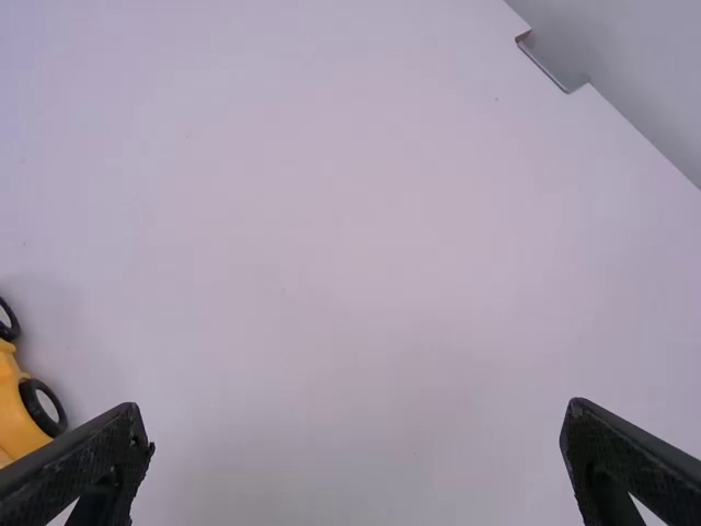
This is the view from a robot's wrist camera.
**How distant is the surface at (477,55) from the surface at (411,116)? [cm]**
9.3

**Checking: how far is the surface at (279,425) from my camera right now? [cm]**
20.2

**As seen in the photo, which lies farther from the camera: the surface at (320,356) or the surface at (138,416)?**
surface at (320,356)

**How far is the surface at (609,259) from the surface at (138,416)? [cm]**
28.9

**The surface at (609,259) is how far from the camera? [cm]**
28.1

**Looking at this photo, what's the depth of the surface at (411,116)? [cm]**
29.2

